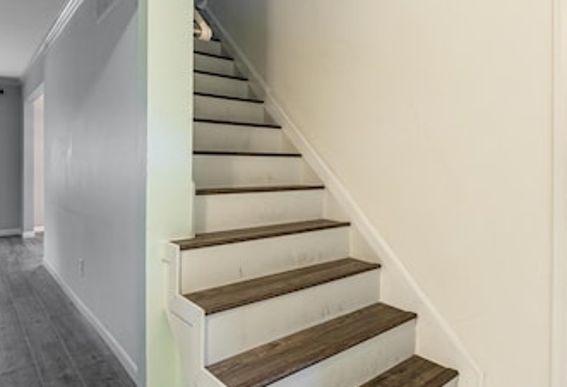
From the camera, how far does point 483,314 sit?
168 cm

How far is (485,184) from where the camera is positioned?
63.4 inches

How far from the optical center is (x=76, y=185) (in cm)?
345

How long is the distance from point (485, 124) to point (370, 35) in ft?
2.85

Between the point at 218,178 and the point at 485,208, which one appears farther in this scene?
the point at 218,178

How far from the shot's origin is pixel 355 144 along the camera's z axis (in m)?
2.29

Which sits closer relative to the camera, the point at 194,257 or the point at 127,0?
the point at 194,257

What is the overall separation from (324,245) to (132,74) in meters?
1.32

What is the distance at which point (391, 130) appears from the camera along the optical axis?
2.04m

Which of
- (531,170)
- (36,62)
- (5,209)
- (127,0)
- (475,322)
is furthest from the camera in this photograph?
(5,209)

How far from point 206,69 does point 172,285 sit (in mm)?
2002

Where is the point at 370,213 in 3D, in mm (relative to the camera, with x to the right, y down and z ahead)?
(509, 96, 2221)

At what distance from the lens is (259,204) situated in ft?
7.53

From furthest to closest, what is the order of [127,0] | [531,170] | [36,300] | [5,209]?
[5,209]
[36,300]
[127,0]
[531,170]

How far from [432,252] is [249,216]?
975 millimetres

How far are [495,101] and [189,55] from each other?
1.34m

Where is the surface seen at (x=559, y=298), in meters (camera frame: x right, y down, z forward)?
(1.03, 0.39, 1.41)

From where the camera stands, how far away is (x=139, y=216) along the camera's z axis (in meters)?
1.91

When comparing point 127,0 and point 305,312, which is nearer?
point 305,312

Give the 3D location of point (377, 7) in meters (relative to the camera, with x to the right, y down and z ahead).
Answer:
(0.52, -1.01, 2.04)

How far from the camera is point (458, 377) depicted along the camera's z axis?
5.87 feet

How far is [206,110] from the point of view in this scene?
286 centimetres

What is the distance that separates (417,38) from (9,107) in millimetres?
7285
